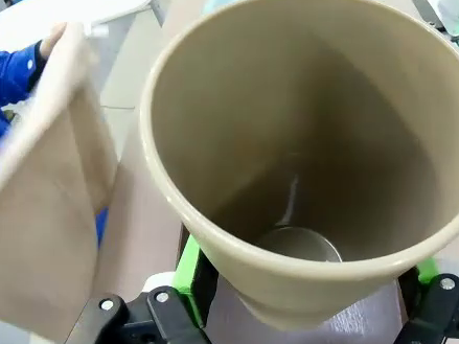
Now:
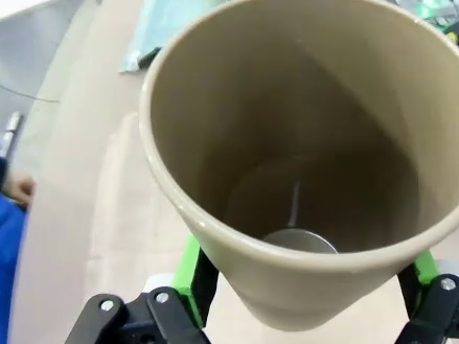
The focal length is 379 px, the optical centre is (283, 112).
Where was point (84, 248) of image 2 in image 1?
[154, 248]
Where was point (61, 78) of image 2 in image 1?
[120, 84]
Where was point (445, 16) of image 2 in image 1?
out of view
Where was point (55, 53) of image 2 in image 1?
[114, 60]
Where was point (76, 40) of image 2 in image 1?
[134, 46]
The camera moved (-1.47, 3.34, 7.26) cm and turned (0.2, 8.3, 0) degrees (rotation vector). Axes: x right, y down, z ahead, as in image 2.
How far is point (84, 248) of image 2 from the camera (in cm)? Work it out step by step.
In image 1: (154, 248)
Lens distortion: too large to triangulate
Depth ≈ 38.4 cm
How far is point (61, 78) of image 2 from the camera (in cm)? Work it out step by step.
In image 1: (120, 84)
Lens distortion: too large to triangulate
Depth ≈ 203.8 cm
